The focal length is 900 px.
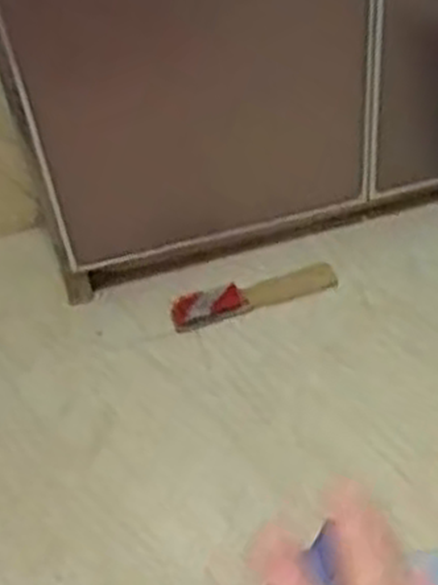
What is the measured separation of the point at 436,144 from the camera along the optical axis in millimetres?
1166

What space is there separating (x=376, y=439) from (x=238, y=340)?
0.209 m

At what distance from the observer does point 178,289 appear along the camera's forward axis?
1152mm

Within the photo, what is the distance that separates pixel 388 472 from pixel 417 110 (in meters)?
0.471

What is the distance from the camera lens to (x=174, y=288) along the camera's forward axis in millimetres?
1154

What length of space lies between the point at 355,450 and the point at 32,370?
40.0 centimetres

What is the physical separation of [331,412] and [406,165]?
36.2 centimetres

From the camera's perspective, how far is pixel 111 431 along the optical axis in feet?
3.348

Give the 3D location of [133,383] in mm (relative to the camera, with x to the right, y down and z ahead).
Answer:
(-99, 107, 1065)

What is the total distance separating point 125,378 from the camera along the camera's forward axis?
1.073m

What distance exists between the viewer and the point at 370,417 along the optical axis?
994mm

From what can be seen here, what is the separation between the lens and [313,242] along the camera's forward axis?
1173 mm

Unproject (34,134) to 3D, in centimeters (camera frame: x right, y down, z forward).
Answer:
(-19.5, -16.8, 96.9)

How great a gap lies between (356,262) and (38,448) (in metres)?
0.448

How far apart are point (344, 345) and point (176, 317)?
209 mm

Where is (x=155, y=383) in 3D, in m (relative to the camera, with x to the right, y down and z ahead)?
(-0.074, 0.107, 1.060)

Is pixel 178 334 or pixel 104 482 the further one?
pixel 178 334

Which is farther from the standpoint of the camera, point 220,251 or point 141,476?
point 220,251

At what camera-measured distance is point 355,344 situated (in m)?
1.057

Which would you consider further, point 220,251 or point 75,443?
point 220,251

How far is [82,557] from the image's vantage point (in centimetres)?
91.9
